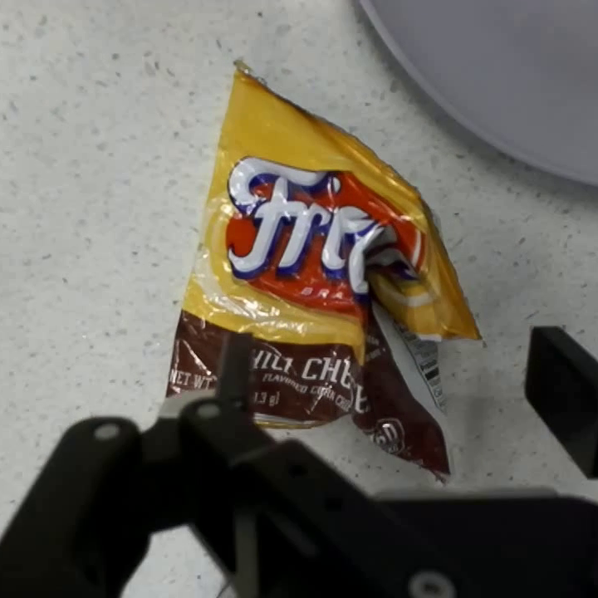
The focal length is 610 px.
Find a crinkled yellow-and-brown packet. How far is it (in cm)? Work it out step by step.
Pixel: (321, 247)
Opposite edges: (201, 237), (462, 296)
Size in pixels = √((462 - 201)² + (296 - 237)²) = 268 px
Real size ≈ 9.4 cm
Distance = focal length × real size / size in pixels = 610 × 9.4 / 268 = 21.4 cm
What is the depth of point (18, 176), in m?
0.21
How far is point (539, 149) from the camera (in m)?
0.21
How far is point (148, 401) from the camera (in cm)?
25.0
